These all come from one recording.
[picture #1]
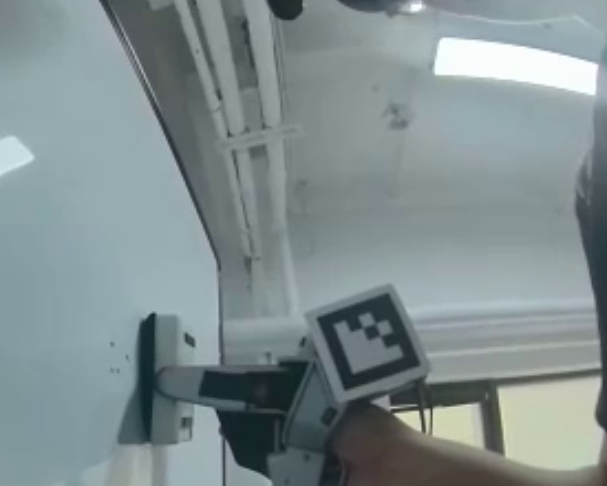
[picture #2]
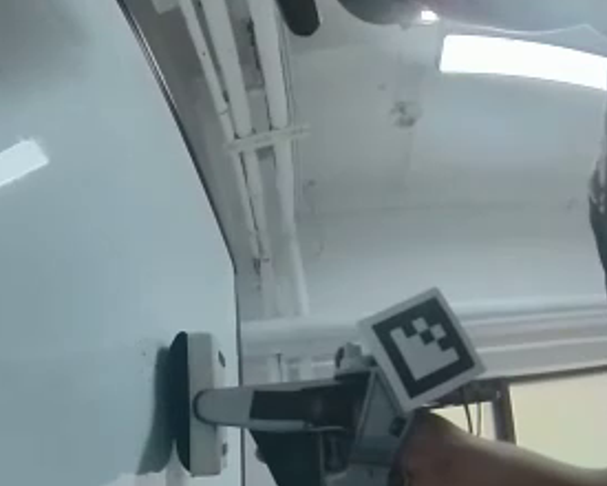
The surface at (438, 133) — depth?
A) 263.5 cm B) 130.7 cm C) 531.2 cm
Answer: A
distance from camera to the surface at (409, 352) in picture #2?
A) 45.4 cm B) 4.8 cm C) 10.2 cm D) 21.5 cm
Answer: D
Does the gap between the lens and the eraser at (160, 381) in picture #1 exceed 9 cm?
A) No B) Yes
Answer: B
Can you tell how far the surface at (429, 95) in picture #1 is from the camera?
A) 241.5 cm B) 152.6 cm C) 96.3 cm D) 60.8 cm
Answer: A
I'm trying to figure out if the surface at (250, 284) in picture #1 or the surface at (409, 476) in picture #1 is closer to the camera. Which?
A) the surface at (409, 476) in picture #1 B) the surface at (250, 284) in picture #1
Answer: A
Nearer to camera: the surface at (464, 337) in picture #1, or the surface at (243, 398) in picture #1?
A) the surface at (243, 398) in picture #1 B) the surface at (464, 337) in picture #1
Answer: A
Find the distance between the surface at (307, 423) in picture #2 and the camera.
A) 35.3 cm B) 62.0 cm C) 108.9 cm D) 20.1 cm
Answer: D
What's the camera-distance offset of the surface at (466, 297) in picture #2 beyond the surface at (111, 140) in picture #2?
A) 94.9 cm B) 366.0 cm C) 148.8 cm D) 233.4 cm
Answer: D
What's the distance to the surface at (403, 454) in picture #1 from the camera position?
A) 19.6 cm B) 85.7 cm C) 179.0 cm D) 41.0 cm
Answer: A
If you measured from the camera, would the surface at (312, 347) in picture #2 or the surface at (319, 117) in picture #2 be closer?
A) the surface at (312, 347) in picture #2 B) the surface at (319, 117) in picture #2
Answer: A
